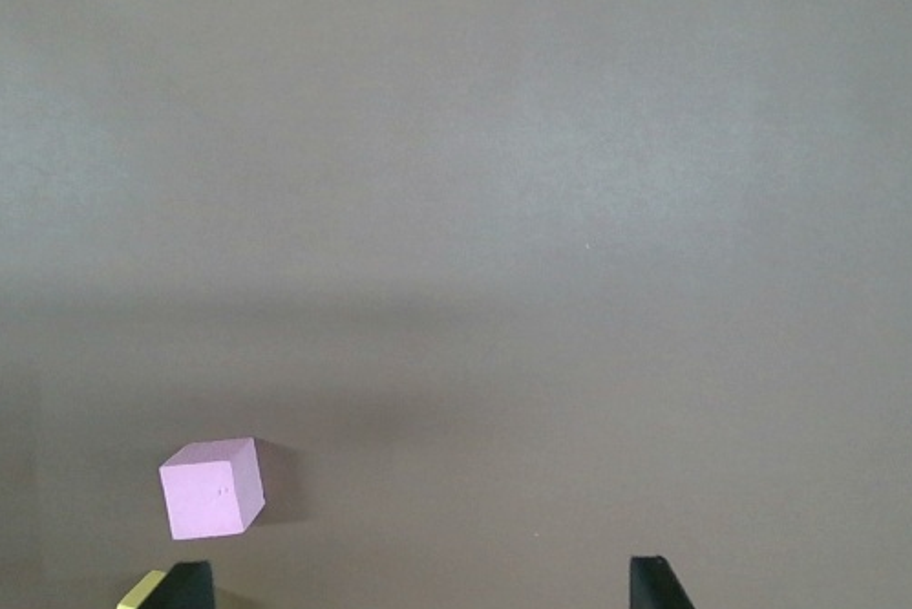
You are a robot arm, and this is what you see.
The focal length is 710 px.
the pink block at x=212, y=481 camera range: 56.6 cm
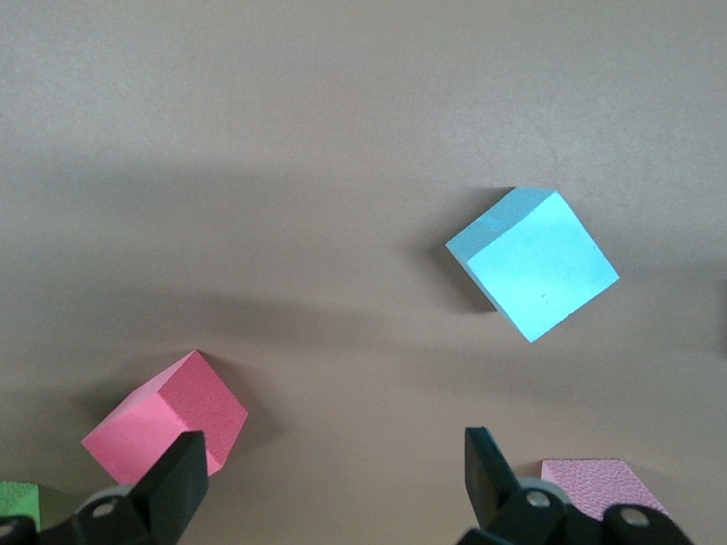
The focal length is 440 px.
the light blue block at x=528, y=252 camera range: 23.0 cm
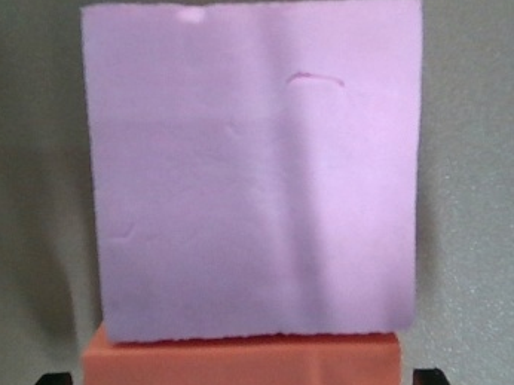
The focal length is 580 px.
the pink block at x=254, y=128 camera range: 10.4 cm
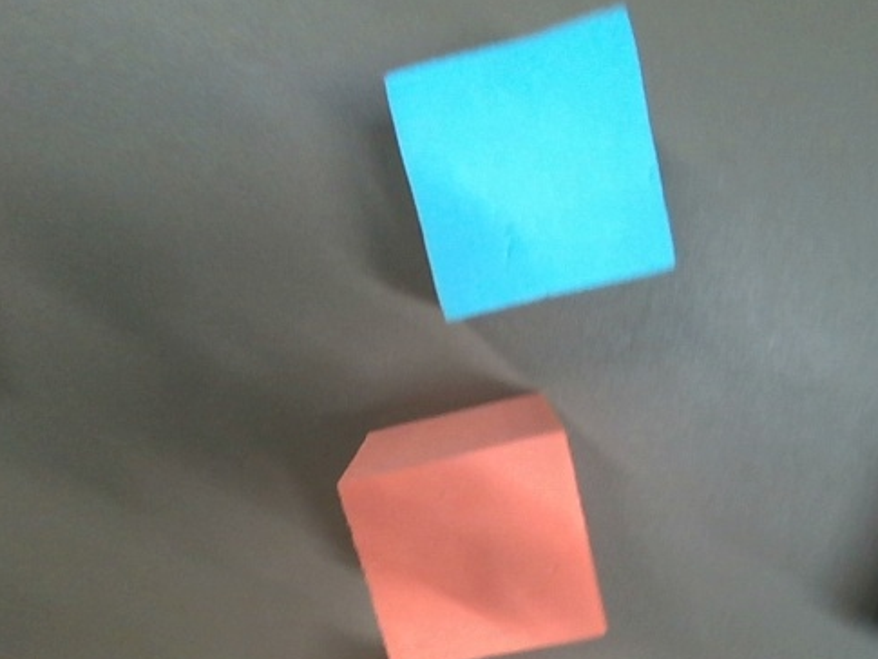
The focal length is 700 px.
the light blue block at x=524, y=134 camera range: 16.6 cm
